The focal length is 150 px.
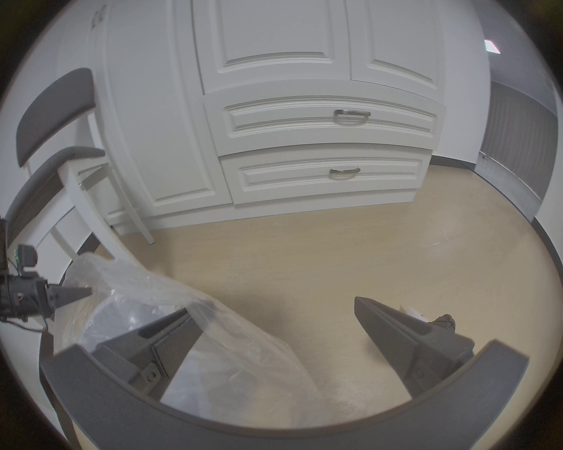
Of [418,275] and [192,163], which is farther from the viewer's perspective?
[192,163]

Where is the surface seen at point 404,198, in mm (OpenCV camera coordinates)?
(554, -121, 562)

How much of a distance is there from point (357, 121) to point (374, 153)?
13.0 cm

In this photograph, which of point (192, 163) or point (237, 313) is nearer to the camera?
point (237, 313)

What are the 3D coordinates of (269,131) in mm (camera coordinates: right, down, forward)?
(-32, -258, 376)

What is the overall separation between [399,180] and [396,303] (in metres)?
0.46

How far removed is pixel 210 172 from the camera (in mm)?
454

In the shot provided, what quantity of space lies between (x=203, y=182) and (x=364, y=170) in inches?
21.95

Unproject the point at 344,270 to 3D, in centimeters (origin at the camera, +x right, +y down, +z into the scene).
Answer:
(17.2, 12.2, 38.5)

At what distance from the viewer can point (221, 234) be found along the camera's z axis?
548mm

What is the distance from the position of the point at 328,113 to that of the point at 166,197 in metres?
0.63

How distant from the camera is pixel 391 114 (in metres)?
0.33

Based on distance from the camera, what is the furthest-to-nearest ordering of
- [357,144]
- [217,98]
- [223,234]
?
[223,234] > [357,144] > [217,98]

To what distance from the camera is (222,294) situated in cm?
36.8

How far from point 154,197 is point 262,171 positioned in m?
0.45

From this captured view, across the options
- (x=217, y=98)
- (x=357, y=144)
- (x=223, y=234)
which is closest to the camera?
(x=217, y=98)

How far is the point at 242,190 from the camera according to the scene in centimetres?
50.7

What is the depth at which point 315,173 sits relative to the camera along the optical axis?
18.79 inches

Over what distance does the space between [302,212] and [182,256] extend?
479mm

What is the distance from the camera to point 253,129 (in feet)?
1.22

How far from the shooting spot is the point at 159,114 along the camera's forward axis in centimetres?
30.7

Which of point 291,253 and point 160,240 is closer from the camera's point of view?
point 291,253

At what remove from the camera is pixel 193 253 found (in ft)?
1.60
